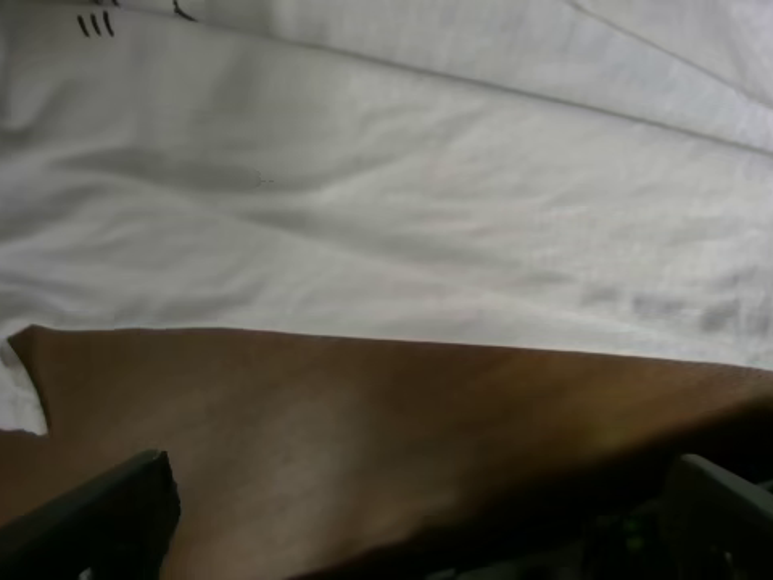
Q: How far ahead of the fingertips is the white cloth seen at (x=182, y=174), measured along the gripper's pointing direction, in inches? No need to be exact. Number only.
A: 6
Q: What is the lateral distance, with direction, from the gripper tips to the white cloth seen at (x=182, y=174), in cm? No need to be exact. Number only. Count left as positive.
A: +11
